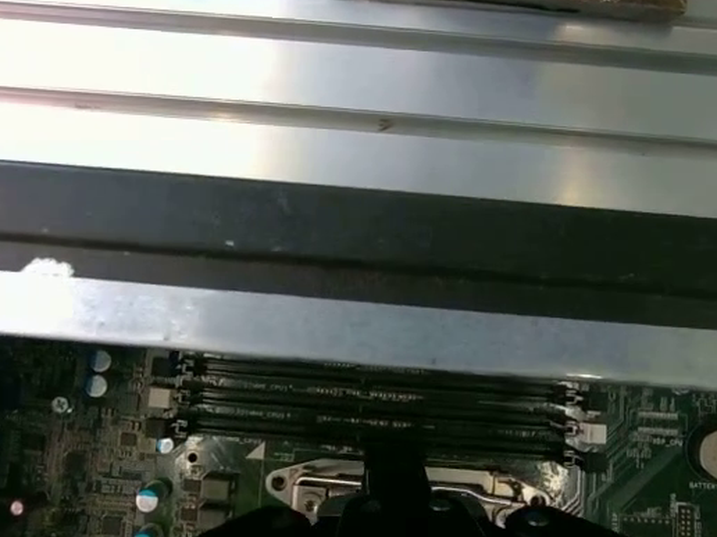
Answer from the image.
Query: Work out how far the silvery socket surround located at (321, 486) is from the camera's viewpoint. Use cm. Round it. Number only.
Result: 20
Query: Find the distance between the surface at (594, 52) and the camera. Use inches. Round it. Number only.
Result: 10
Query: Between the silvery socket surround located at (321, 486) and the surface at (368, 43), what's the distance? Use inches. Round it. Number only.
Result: 7
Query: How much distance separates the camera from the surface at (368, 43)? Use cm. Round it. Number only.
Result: 24
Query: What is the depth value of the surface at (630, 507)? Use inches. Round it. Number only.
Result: 8
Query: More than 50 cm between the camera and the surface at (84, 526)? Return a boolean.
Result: False
